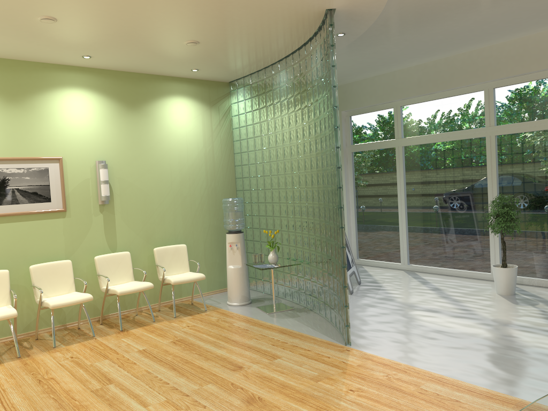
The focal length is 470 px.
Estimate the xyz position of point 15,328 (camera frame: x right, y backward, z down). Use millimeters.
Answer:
(-2929, -5383, 1393)

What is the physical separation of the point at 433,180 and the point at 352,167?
1.76 m

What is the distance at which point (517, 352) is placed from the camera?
435 cm

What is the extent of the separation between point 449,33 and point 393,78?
2.04 m

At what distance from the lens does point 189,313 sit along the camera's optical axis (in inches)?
251

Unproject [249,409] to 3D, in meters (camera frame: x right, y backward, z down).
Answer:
(-0.18, -3.56, 1.53)

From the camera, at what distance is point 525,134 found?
22.2 feet

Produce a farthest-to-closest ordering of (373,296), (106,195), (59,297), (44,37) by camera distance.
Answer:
(373,296)
(106,195)
(59,297)
(44,37)

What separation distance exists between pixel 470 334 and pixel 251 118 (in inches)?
169

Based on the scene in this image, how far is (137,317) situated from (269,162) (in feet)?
9.25

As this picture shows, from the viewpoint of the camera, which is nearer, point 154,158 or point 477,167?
point 154,158

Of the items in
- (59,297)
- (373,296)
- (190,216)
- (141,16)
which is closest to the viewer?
(141,16)

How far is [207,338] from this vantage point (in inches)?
209

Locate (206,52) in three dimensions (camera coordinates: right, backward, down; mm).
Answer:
(-834, -5892, -1897)

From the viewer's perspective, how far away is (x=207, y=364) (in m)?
4.51

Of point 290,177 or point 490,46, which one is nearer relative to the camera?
point 290,177

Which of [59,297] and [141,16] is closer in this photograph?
[141,16]

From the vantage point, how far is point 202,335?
5.40 m

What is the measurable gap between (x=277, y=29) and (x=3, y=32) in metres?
2.79

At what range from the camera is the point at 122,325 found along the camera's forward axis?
6.01m

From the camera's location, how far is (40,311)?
5.87 metres

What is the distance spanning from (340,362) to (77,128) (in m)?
4.38

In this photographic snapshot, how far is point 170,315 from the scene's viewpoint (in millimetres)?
6362
